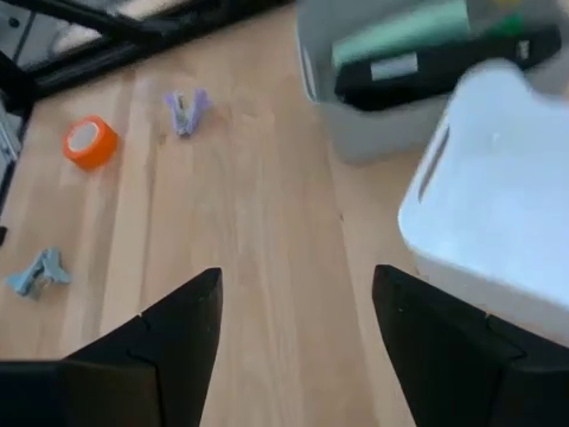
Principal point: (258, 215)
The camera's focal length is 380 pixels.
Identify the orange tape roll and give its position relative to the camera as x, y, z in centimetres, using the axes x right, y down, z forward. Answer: (-20.2, -8.7, 45.1)
